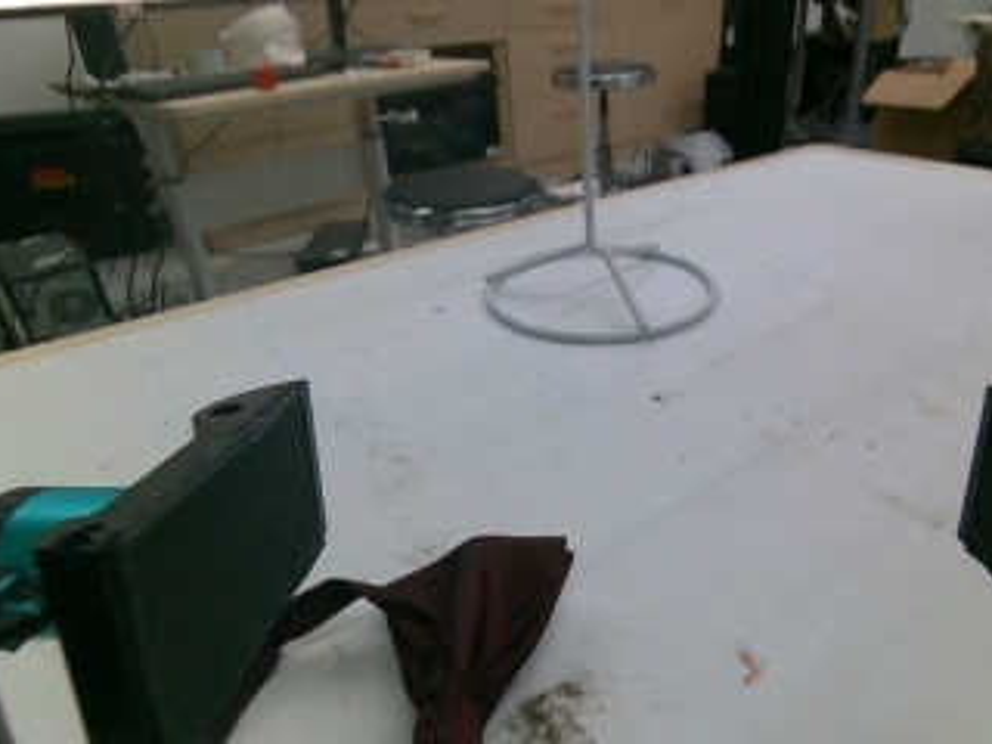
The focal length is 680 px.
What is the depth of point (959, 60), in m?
2.005
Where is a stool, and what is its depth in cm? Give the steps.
Pixel: (457, 196)
Edge pixels: (391, 210), (534, 182)
Size in pixels = sqrt((534 - 391)^2 + (210 - 182)^2) = 146 px
Real size ≈ 29.1 cm
Distance from the camera = focal length * real size / size in pixels = 680 * 29.1 / 146 = 135.5 cm
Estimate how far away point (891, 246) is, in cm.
46.2
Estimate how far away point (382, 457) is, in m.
0.269
